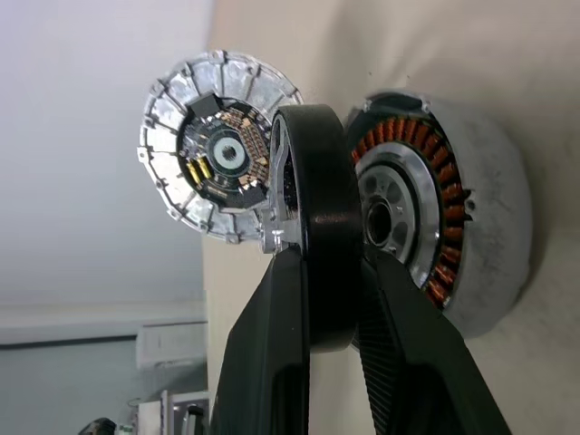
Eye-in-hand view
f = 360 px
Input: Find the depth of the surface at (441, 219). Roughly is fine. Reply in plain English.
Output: Approximately 102 millimetres.
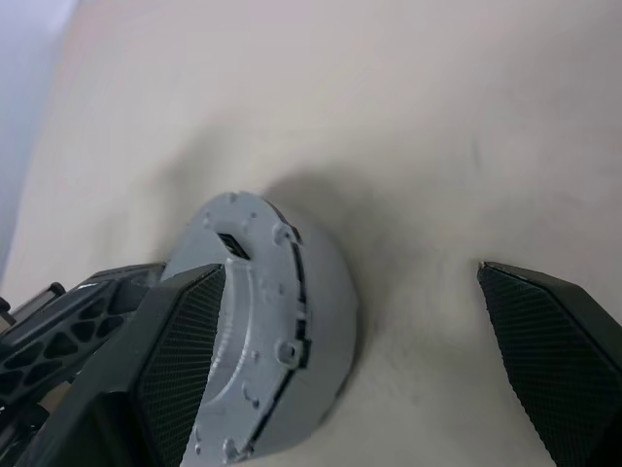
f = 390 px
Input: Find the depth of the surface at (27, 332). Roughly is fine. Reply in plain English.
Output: Approximately 140 millimetres.
